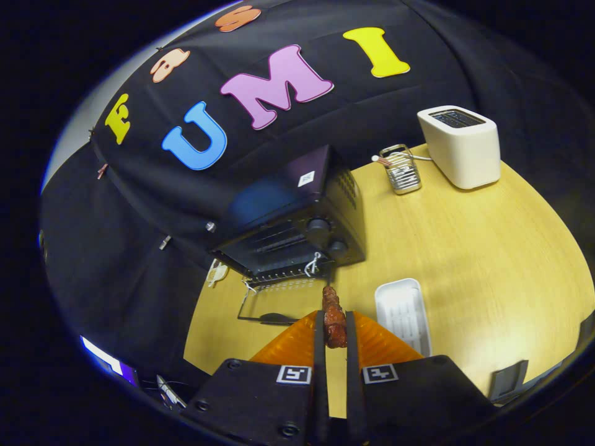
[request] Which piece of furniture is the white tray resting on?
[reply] Table
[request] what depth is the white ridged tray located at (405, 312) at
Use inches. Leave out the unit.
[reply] 9.2
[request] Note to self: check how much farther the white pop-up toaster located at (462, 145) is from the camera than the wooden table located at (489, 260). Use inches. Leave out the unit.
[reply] 1.4
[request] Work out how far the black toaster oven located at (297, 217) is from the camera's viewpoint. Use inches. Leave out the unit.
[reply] 12.3
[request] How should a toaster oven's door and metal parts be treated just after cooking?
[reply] As hot; avoid bare hands
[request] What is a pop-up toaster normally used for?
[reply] It is used to brown slices of bread with heat.
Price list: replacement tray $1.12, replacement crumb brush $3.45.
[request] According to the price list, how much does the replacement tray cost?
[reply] $1.12
